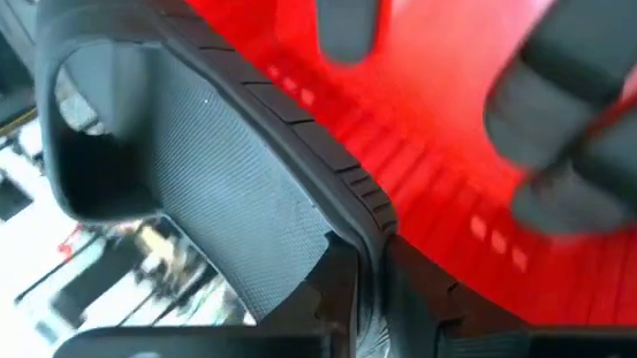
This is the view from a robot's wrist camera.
> Work out whether the spot at pixel (548, 213) or the spot at pixel (440, 356) is the more distant one.
the spot at pixel (548, 213)
> what depth is the spot at pixel (152, 244) at
377.4 cm
> Find out if the spot at pixel (363, 30) is farther than 21 cm from the camera
Write 1 for yes and 0 for no.
1
> Using depth, how far is the spot at pixel (363, 30) from the spot at pixel (440, 356)?
44.4 cm
> The spot at pixel (546, 5) is how far from the camera?
33.8 cm
> How far does the camera sit from the spot at pixel (538, 28)?
32.0 cm
> How far does the spot at pixel (234, 18) lie from the point of view of this shot?
49.8 cm
